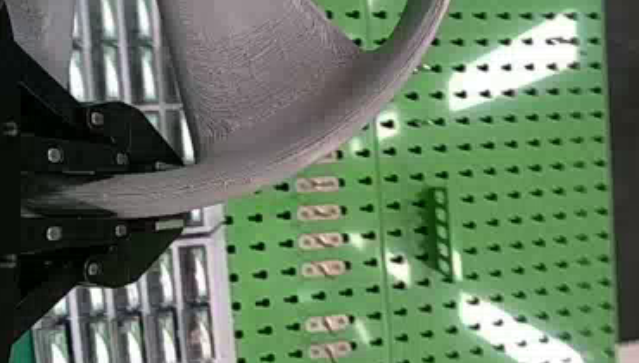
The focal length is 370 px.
Can you tell how far the narrow green slotted bracket seen at x=441, y=235 is from the camera? Reply in plain English.
About 64.1cm.
camera to the surface at x=304, y=273 distance pls
Reply in plain English.
Looks like 65.3cm.
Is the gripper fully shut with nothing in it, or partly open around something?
Partly open, around a gray rim.
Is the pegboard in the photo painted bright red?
No, it's green.
Tell me the distance from the viewpoint to the surface at x=344, y=173. Reply in plain English.
The surface at x=344, y=173 sits about 66.5cm away.
distance from the surface at x=94, y=82 to the narrow green slotted bracket seen at x=441, y=235? Reply in plain English.
Best guess: 56.2cm.
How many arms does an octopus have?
An octopus has eight arms.
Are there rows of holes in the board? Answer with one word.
Yes
